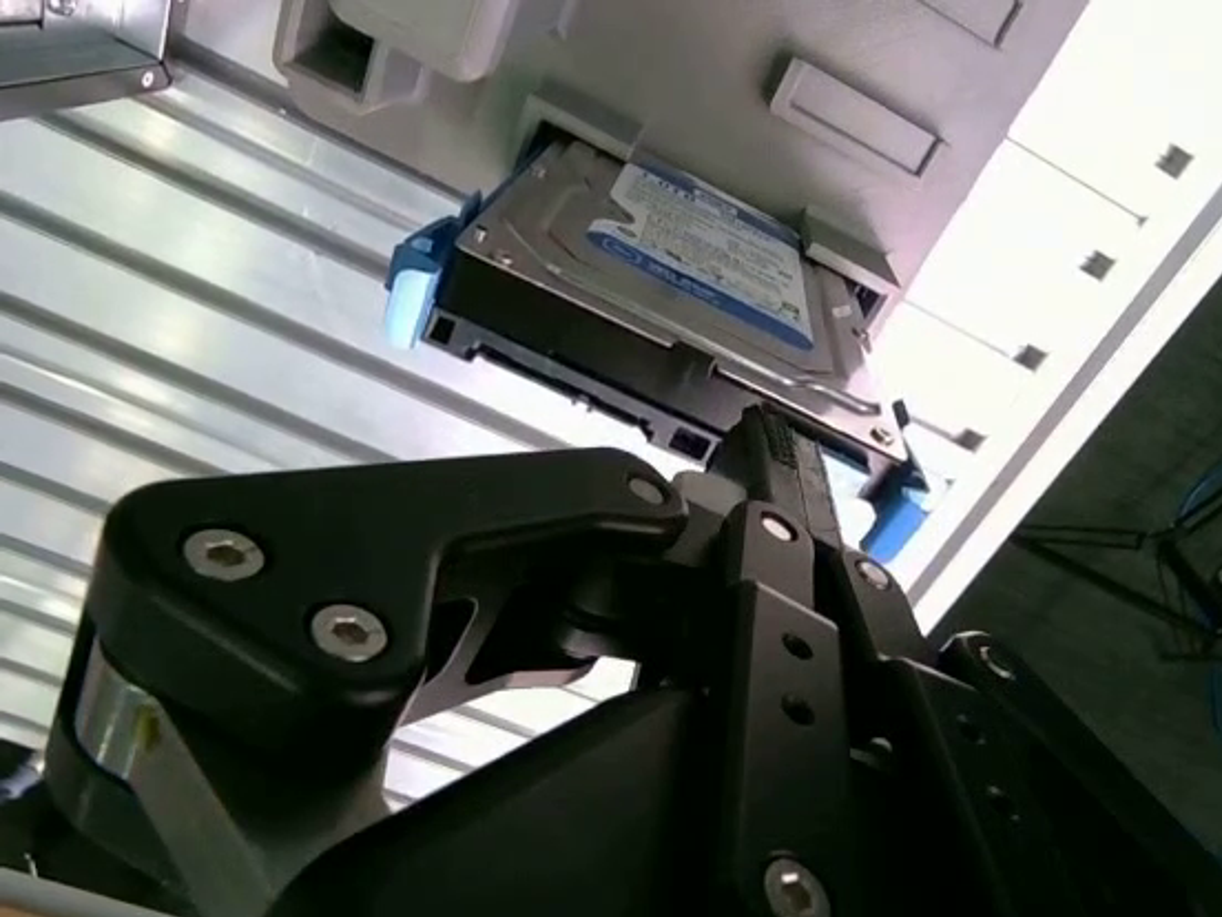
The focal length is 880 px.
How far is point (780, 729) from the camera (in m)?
0.081
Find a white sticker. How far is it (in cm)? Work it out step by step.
Location: (691, 238)
Edge pixels: (611, 195), (804, 294)
Size in pixels = √((804 − 611)² + (294 − 195)²) = 217 px
Actual size ≈ 5.7 cm
Distance = focal length × actual size ÷ size in pixels = 880 × 5.7 ÷ 217 = 23.1 cm
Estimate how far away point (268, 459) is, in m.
0.365
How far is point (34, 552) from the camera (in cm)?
39.2
